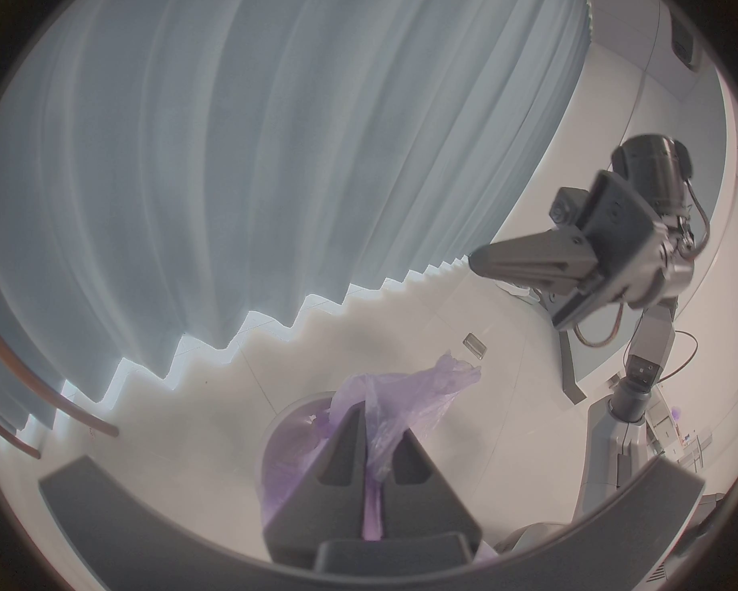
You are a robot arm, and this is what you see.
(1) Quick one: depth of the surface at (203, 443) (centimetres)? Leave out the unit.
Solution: 32.0
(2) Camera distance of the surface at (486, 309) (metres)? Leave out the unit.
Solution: 1.201
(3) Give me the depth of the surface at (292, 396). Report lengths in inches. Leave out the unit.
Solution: 19.8
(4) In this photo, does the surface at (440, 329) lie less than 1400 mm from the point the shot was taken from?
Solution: yes
